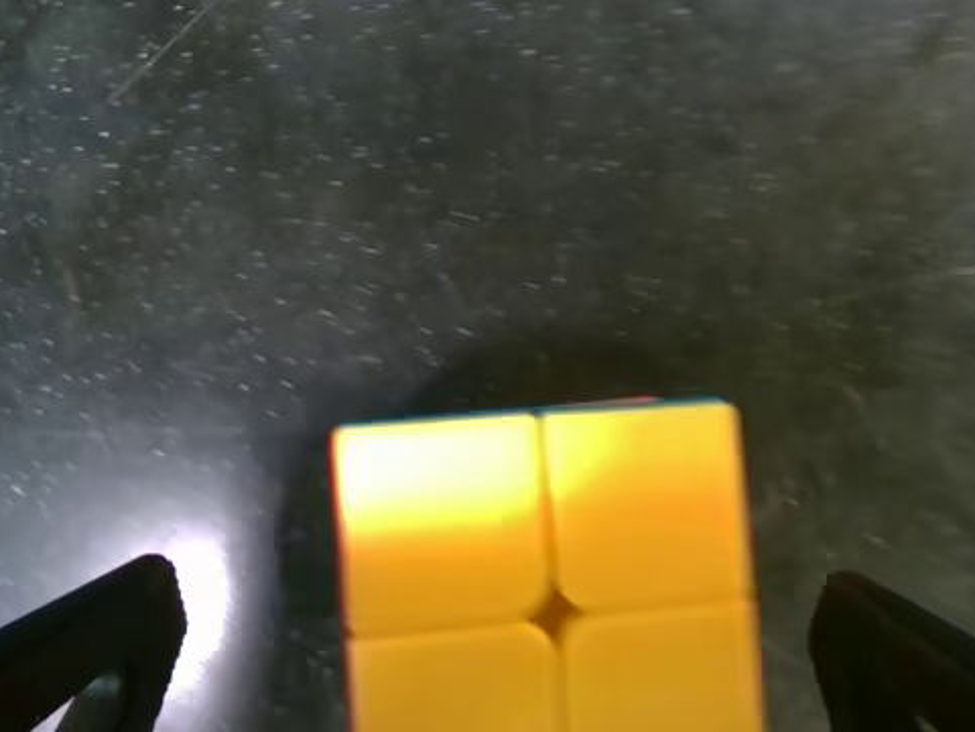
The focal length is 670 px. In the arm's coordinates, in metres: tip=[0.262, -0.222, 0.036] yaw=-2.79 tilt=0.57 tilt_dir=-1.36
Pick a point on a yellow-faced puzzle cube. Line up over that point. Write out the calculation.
Yellow-faced puzzle cube: at (543, 550)
Going straight down, the gripper lands at: (500, 576)
Gap right in the image ~ 0.004 m
Gap up in the image ~ 0.006 m
Image right, in the arm's axes = (cos(yaw), sin(yaw)) = (cos(-2.79), sin(-2.79)) = (-0.939, -0.344)
Image up, in the arm's axes = (-sin(yaw), cos(yaw)) = (0.344, -0.939)
Move = gap right * image right + gap up * image up = 0.004 * (-0.939, -0.344) + 0.006 * (0.344, -0.939) = (-0.002, -0.007) m
Target = tip + move = (0.262, -0.222) + (-0.002, -0.007) = (0.260, -0.229) m
Distance to move = sqrt((-0.002)**2 + (-0.007)**2) = 0.007 m
Lined up to begin with (within 0.02 m)? 0.007 < 0.02, so yes
